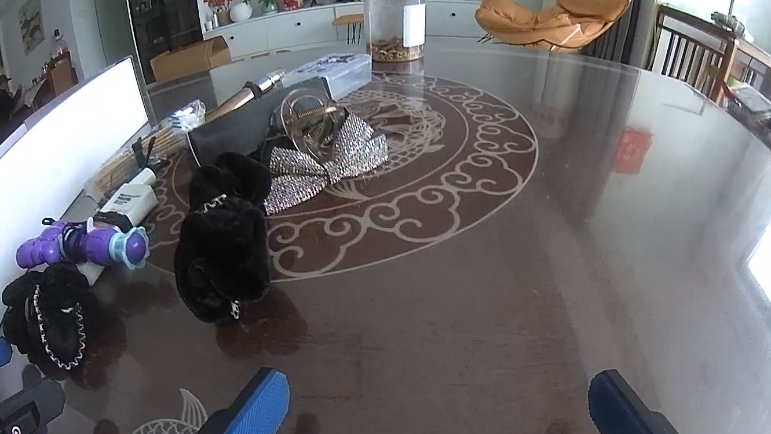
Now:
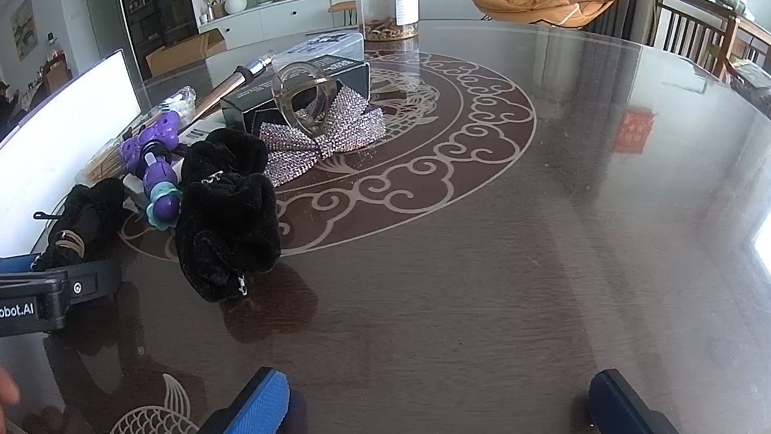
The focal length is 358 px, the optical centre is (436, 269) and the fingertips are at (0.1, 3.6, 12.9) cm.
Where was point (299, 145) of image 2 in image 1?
[309, 170]
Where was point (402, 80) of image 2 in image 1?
[409, 105]
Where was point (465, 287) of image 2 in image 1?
[471, 315]
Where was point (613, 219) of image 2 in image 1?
[611, 247]
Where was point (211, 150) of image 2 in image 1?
[216, 174]
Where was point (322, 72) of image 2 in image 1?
[332, 100]
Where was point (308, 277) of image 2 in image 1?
[322, 301]
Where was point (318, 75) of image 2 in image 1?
[328, 103]
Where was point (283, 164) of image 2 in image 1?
[293, 188]
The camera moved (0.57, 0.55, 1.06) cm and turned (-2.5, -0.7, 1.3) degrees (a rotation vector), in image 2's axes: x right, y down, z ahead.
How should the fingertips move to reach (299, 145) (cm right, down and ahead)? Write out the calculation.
Same point in image 1: (309, 170)
Lens distortion: too large to triangulate
Estimated depth ≈ 18.2 cm
Right of the camera ≈ -7.7 cm
Down from the camera ≈ -7.0 cm
Offset = (right, down, depth) - fingertips = (-7.7, -7.0, 18.2) - (0.1, 3.6, 12.9) = (-7.8, -10.6, 5.3) cm
Between the fingers? no
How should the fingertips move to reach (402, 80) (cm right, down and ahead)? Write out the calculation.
Same point in image 1: (409, 105)
Lens distortion: too large to triangulate
Estimated depth ≈ 29.3 cm
Right of the camera ≈ -3.1 cm
Down from the camera ≈ -17.3 cm
Offset = (right, down, depth) - fingertips = (-3.1, -17.3, 29.3) - (0.1, 3.6, 12.9) = (-3.2, -20.9, 16.4) cm
Between the fingers? no
